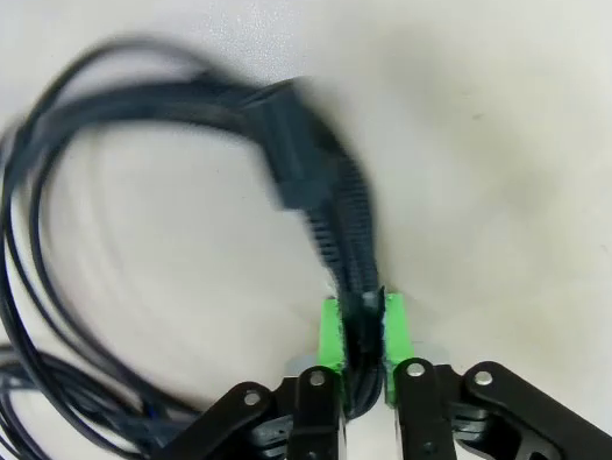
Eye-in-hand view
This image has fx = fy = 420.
range to the point at (400, 110): 124 millimeters
range to the point at (22, 6): 118 millimeters
range to the point at (108, 328): 174 millimeters
